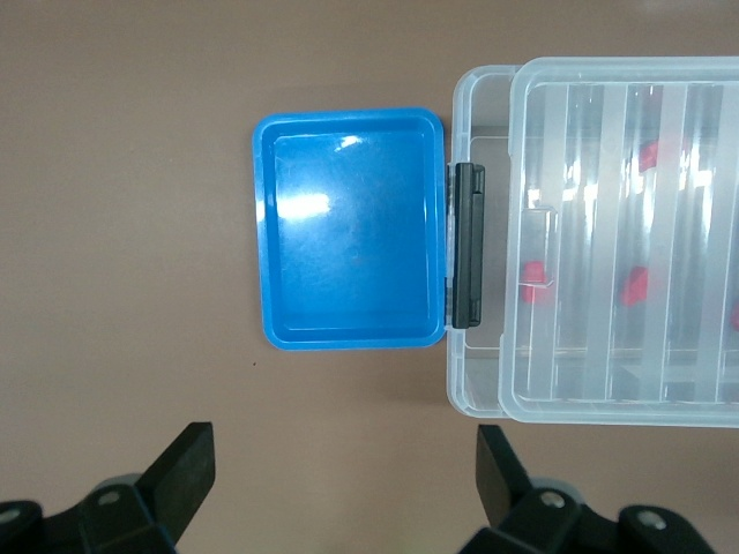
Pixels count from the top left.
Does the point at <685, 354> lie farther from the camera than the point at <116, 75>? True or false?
false
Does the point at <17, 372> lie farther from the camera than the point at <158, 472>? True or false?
true
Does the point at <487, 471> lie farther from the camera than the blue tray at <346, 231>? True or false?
false
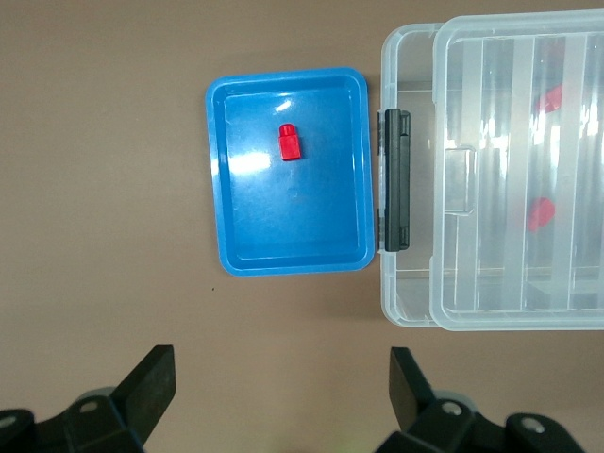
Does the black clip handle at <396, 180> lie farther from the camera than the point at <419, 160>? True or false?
false
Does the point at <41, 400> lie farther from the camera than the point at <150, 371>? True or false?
true
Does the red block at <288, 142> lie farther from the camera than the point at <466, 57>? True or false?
true
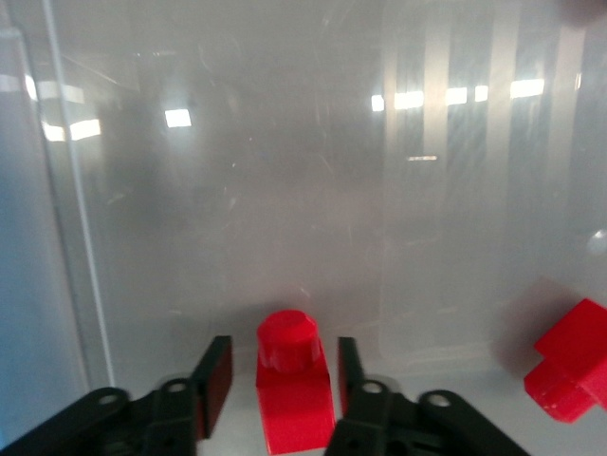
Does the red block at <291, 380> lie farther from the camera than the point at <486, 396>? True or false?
false
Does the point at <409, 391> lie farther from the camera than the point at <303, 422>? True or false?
true
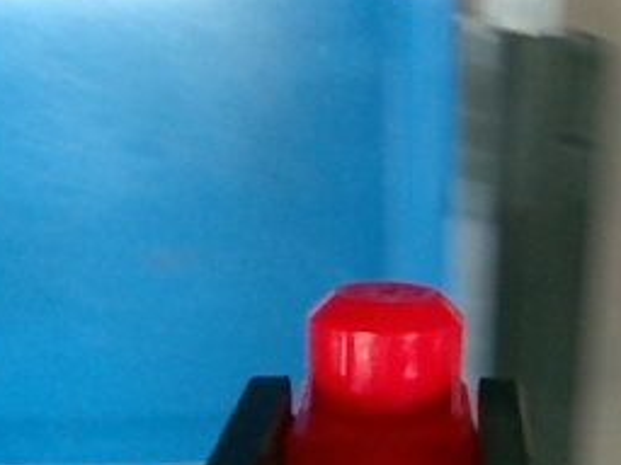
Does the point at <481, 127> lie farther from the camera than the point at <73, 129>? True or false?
false
